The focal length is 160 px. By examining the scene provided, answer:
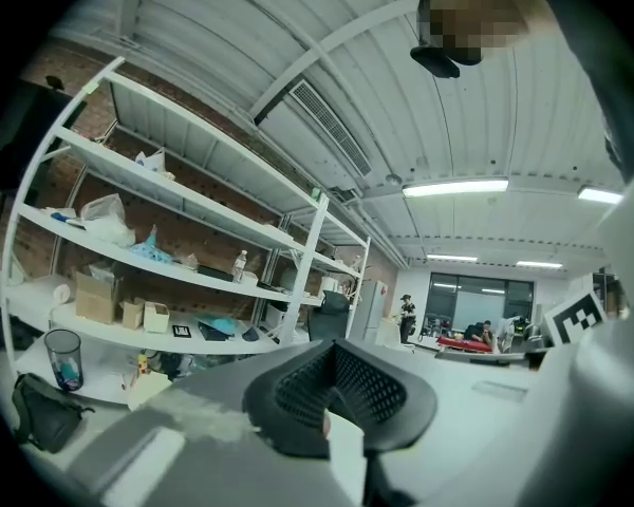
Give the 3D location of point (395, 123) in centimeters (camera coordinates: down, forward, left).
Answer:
(-130.9, 121.8, -75.7)

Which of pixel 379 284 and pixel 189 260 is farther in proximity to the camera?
pixel 379 284

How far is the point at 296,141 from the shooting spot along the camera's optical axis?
1489 mm

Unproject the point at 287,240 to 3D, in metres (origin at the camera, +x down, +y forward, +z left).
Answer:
(-0.098, 1.173, 0.216)

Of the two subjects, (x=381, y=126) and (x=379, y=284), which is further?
(x=379, y=284)

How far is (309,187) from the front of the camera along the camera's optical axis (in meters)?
2.096

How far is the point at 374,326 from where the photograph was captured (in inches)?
97.59

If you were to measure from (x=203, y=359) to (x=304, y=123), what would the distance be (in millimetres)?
2264

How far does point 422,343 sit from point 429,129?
491.4 cm

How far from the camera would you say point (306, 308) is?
2115 millimetres

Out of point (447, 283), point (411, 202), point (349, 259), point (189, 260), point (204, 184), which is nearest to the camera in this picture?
point (189, 260)

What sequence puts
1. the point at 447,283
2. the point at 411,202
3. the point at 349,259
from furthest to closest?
the point at 447,283
the point at 349,259
the point at 411,202

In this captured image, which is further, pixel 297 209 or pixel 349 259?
pixel 349 259

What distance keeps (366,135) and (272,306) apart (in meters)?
2.142

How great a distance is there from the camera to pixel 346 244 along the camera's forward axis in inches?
86.22

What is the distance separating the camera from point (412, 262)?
4550 mm

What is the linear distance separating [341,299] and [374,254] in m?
2.587

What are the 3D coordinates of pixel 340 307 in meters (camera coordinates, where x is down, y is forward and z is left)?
(0.428, 1.196, -0.184)

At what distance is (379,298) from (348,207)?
160.8cm

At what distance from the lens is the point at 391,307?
4465 millimetres

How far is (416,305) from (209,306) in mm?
4927

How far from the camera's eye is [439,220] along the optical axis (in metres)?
2.373

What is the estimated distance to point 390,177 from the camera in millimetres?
1517
